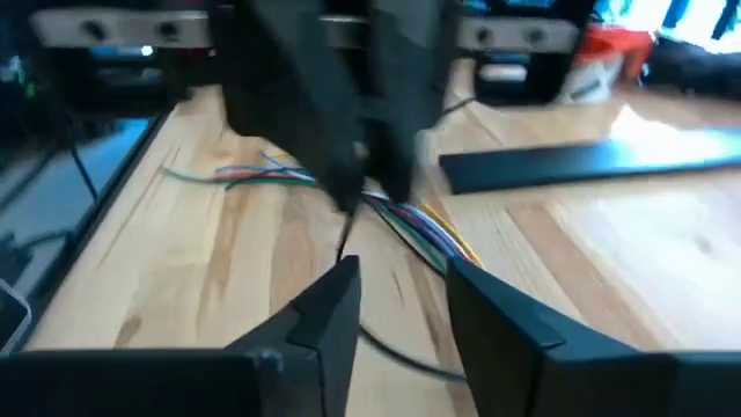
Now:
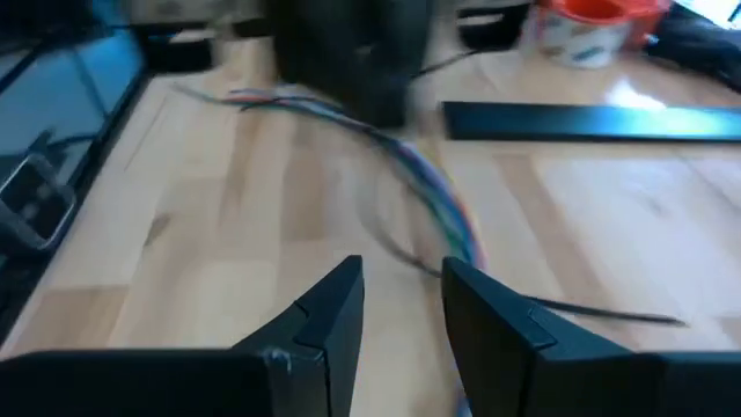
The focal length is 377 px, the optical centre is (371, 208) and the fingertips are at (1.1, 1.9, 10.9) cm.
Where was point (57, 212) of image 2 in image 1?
[13, 323]
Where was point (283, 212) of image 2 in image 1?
[271, 297]
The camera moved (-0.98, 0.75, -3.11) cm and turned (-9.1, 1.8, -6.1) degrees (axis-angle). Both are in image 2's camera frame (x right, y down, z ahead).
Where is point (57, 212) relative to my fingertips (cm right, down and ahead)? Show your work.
Match in image 1: (13, 323)
Lens distortion: small
Corrected for the turn = (13, 323) rotated by (9.1, -1.8, 6.1) degrees = (-7, 224)
Disparity in x = -7 - 57 = -64 px
Pixels from centre = -7 - 371 = -378 px
Depth = (focal length * move right - pixels from centre * move ahead) / disparity = (377 * (-0.98) - (-378) * (-3.11)) / (-64) = (-369.46 - 1175.58) / (-64) = -1545.04 / (-64) = 24.1 cm
Right of the camera ≈ -20.3 cm
Down from the camera ≈ 0.3 cm
Offset = (right, down, depth) - fingertips = (-20.3, 0.3, 24.1) - (1.1, 1.9, 10.9) = (-21.4, -1.6, 13.2) cm
Would closing now pinch that exact spot? no
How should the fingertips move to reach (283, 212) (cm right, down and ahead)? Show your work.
Match in image 1: (271, 297)
Lens distortion: small
Corrected for the turn = (271, 297) rotated by (9.1, -1.8, 6.1) degrees = (255, 225)
Disparity in x = 255 - 283 = -28 px
Pixels from centre = 255 - 371 = -116 px
Depth = (focal length * move right - pixels from centre * move ahead) / disparity = (377 * (-0.98) - (-116) * (-3.11)) / (-28) = (-369.46 - 360.76) / (-28) = -730.22 / (-28) = 26.1 cm
Right of the camera = (x - centre x) * depth / focal length = (283 - 371) * 26.1 / 377 = -6.1 cm
Down from the camera = (y - centre y) * depth / focal length = (212 - 208) * 26.1 / 377 = 0.3 cm
Offset = (right, down, depth) - fingertips = (-6.1, 0.3, 26.1) - (1.1, 1.9, 10.9) = (-7.2, -1.6, 15.2) cm
Would closing now pinch that exact spot? no
